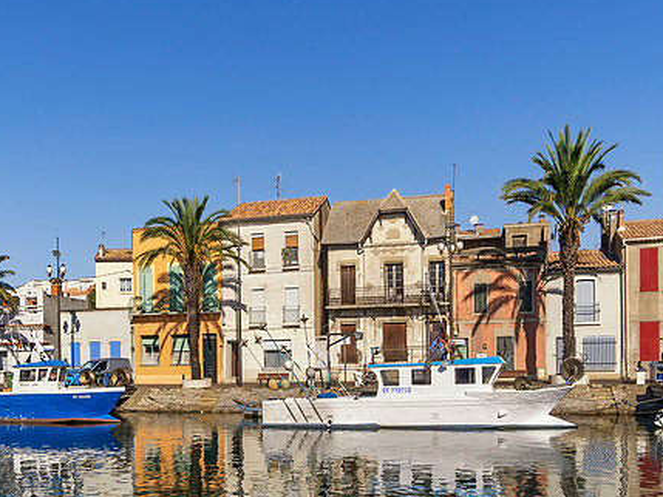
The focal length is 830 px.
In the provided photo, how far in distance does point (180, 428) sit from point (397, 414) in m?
10.5

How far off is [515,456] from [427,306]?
2318 centimetres

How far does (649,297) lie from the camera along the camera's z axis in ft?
166

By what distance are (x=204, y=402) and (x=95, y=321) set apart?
16.1 metres

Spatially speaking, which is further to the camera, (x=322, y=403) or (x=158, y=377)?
(x=158, y=377)

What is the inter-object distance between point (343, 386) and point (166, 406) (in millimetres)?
12595

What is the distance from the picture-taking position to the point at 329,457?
29.0 metres

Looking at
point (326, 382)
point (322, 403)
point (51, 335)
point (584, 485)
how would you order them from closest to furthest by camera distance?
point (584, 485) < point (322, 403) < point (326, 382) < point (51, 335)

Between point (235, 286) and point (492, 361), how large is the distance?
2097 cm

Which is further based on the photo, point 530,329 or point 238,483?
point 530,329

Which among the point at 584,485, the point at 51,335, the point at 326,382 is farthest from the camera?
the point at 51,335

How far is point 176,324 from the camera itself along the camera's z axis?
53998 millimetres

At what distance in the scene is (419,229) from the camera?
5301 centimetres

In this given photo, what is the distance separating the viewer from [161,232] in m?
50.9

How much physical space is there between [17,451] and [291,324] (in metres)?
24.4

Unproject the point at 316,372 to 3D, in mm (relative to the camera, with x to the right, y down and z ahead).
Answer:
(-1066, 7327, 48385)

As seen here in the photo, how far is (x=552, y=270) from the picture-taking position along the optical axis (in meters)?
51.4

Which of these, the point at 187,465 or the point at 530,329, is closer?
the point at 187,465

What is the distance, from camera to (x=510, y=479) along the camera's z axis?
24048 millimetres

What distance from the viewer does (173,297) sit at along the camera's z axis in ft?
177

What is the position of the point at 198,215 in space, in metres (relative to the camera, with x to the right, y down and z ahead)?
(-8.24, -1.92, 50.36)

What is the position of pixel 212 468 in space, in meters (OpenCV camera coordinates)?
(-3.91, 7.18, 26.39)

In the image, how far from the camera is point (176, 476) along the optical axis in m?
24.7
